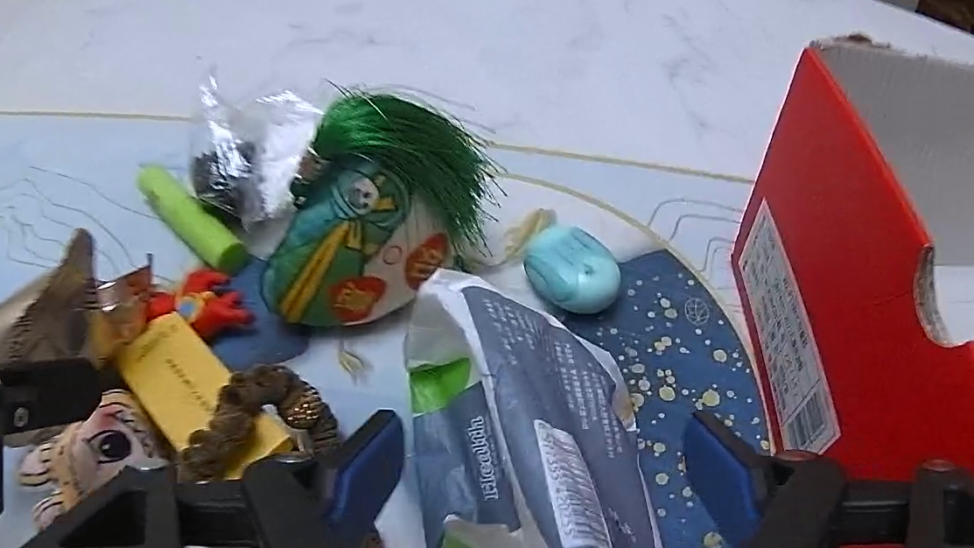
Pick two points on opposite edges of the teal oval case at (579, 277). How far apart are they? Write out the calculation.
True size: about 4.3 cm
Edges: (524, 240), (615, 301)
Size in pixels = sqrt((615 - 524)^2 + (301 - 240)^2) = 110 px
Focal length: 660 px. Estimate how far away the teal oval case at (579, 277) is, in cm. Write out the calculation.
Depth = focal length * true size / size in pixels = 660 * 4.3 / 110 = 25.8 cm
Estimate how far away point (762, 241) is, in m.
0.239
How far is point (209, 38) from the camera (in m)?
0.381
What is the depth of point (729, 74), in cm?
37.9
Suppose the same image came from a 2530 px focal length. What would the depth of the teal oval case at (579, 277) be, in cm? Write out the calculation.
Depth = focal length * true size / size in pixels = 2530 * 4.3 / 110 = 98.9 cm
